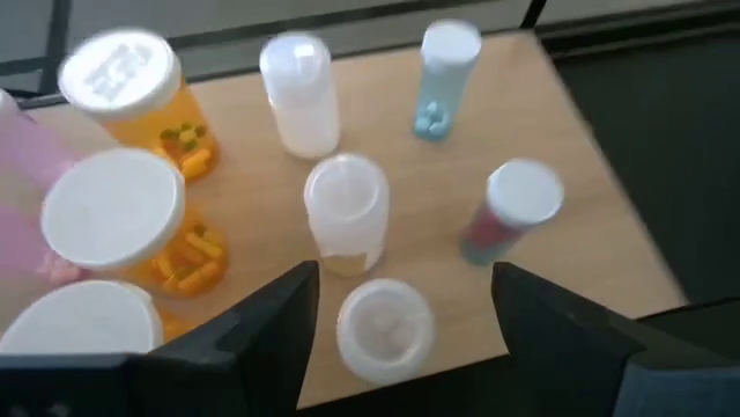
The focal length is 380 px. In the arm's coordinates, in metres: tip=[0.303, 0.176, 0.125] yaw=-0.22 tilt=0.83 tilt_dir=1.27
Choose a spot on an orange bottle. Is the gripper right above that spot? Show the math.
Orange bottle: pixel (121, 81)
Going straight down, the gripper lands at: (400, 292)
Gap right in the image ≈ -0.111 m
Gap up in the image ≈ 0.083 m
Image right, in the arm's axes = (cos(yaw), sin(yaw)) = (cos(-0.22), sin(-0.22)) = (0.976, -0.218)
Image up, in the arm's axes = (-sin(yaw), cos(yaw)) = (0.218, 0.976)
Move = gap right × image right + gap up × image up = -0.111 × (0.976, -0.218) + 0.083 × (0.218, 0.976) = (-0.090, 0.105) m
New position = tip + move = (0.303, 0.176) + (-0.090, 0.105) = (0.213, 0.281) m
Distance to move = √((-0.090)² + 0.105²) = 0.138 m
Lined up (within 0.02 m)? 0.138 ≥ 0.02, so no
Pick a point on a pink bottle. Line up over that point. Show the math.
Pink bottle: pixel (31, 151)
Going straight down, the gripper lands at: (400, 292)
Gap right in the image ≈ -0.164 m
Gap up in the image ≈ 0.070 m
Image right, in the arm's axes = (cos(yaw), sin(yaw)) = (cos(-0.22), sin(-0.22)) = (0.976, -0.218)
Image up, in the arm's axes = (-sin(yaw), cos(yaw)) = (0.218, 0.976)
Move = gap right × image right + gap up × image up = -0.164 × (0.976, -0.218) + 0.070 × (0.218, 0.976) = (-0.145, 0.104) m
New position = tip + move = (0.303, 0.176) + (-0.145, 0.104) = (0.158, 0.280) m
Distance to move = √((-0.145)² + 0.104²) = 0.178 m
Already lined up (within 0.02 m)? 0.178 ≥ 0.02, so no
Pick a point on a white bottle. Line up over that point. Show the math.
White bottle: pixel (294, 57)
Going straight down, the gripper lands at: (400, 292)
Gap right in the image ≈ -0.044 m
Gap up in the image ≈ 0.103 m
Image right, in the arm's axes = (cos(yaw), sin(yaw)) = (cos(-0.22), sin(-0.22)) = (0.976, -0.218)
Image up, in the arm's axes = (-sin(yaw), cos(yaw)) = (0.218, 0.976)
Move = gap right × image right + gap up × image up = -0.044 × (0.976, -0.218) + 0.103 × (0.218, 0.976) = (-0.020, 0.110) m
New position = tip + move = (0.303, 0.176) + (-0.020, 0.110) = (0.283, 0.286) m
Distance to move = √((-0.020)² + 0.110²) = 0.112 m
Already lined up (within 0.02 m)? 0.112 ≥ 0.02, so no
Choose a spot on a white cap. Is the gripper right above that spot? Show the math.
White cap: pixel (113, 202)
Going straight down, the gripper lands at: (400, 292)
Gap right in the image ≈ -0.099 m
Gap up in the image ≈ 0.028 m
Image right, in the arm's axes = (cos(yaw), sin(yaw)) = (cos(-0.22), sin(-0.22)) = (0.976, -0.218)
Image up, in the arm's axes = (-sin(yaw), cos(yaw)) = (0.218, 0.976)
Move = gap right × image right + gap up × image up = -0.099 × (0.976, -0.218) + 0.028 × (0.218, 0.976) = (-0.091, 0.049) m
New position = tip + move = (0.303, 0.176) + (-0.091, 0.049) = (0.212, 0.225) m
Distance to move = √((-0.091)² + 0.049²) = 0.103 m
Lined up (within 0.02 m)? 0.103 ≥ 0.02, so no
